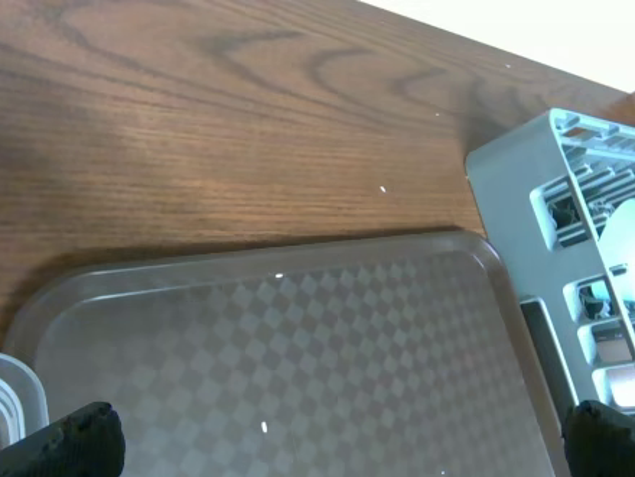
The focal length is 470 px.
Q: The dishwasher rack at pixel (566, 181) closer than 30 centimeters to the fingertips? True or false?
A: False
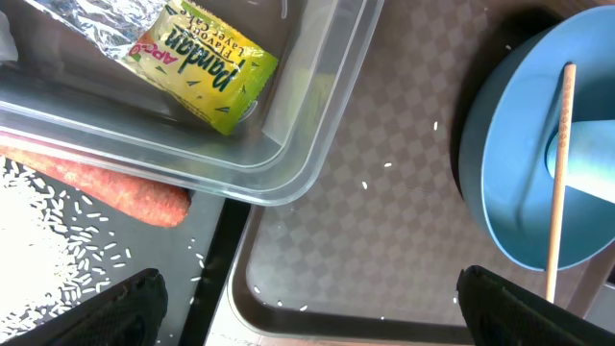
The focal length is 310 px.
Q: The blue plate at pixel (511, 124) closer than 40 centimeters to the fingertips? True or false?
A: True
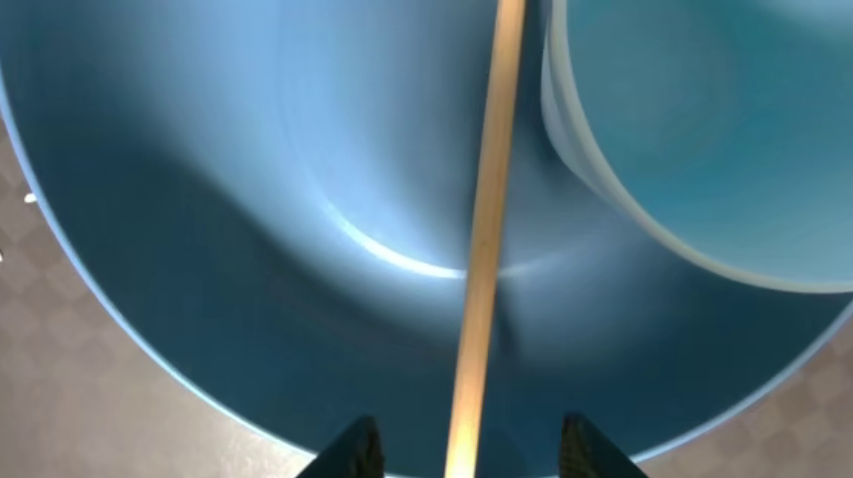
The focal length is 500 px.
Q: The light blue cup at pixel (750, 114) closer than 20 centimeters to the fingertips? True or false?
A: True
